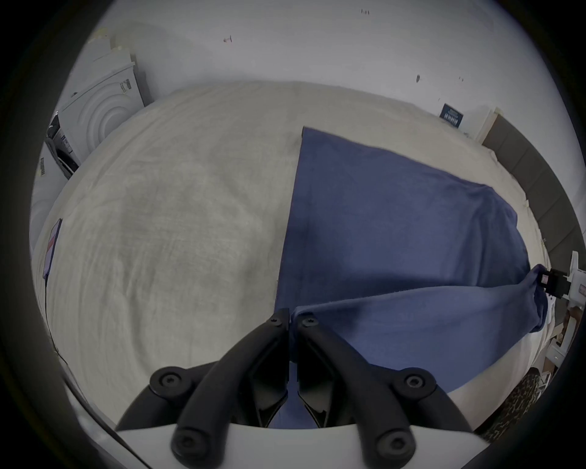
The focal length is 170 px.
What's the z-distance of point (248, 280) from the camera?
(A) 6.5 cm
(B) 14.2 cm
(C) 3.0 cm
B
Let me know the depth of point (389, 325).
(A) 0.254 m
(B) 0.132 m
B
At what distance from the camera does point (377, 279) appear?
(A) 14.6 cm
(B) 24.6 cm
A
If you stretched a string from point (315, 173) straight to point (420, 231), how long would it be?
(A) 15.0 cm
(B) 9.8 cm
A
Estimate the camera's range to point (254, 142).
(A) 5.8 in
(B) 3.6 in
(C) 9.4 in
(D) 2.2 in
C
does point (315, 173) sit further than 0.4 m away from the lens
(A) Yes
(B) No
B
